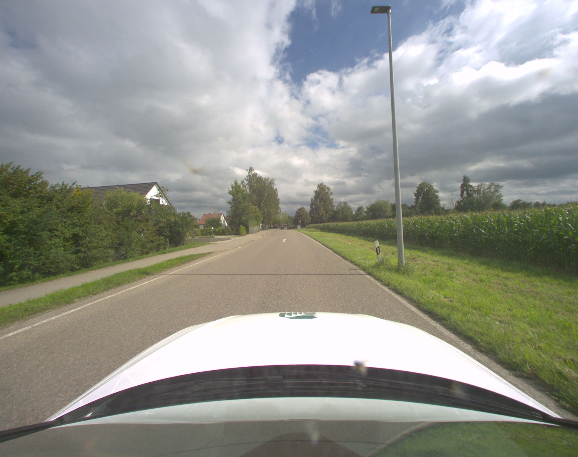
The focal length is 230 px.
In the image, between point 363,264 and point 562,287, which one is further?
point 363,264

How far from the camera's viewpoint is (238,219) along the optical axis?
41043mm

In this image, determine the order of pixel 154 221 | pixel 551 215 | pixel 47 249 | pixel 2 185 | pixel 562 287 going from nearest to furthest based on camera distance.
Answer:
1. pixel 562 287
2. pixel 551 215
3. pixel 47 249
4. pixel 2 185
5. pixel 154 221

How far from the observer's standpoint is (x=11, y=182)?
409 inches

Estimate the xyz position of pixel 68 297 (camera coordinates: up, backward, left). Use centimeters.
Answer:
(-158, -549, 511)

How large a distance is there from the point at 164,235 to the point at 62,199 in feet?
30.6

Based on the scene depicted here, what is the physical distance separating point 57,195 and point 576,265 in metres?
21.6

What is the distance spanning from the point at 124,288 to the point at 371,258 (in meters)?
8.72

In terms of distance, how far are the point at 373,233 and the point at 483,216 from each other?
1359cm

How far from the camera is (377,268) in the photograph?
24.5ft

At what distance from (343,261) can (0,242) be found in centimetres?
1305

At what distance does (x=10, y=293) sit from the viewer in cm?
784

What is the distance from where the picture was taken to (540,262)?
26.8 ft

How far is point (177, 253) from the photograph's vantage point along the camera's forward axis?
52.9ft

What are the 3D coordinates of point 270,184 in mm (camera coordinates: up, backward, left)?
(12707, -67342, 5253)

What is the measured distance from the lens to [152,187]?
34.2 meters

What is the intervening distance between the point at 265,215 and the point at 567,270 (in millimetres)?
62426

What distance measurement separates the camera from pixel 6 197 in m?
10.2

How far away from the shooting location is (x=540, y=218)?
26.0 ft

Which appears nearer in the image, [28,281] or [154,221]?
[28,281]

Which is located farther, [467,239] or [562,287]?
[467,239]

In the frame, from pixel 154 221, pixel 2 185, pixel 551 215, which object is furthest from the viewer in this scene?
pixel 154 221

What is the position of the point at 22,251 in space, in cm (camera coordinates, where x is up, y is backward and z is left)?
(-85, -906, 1018)
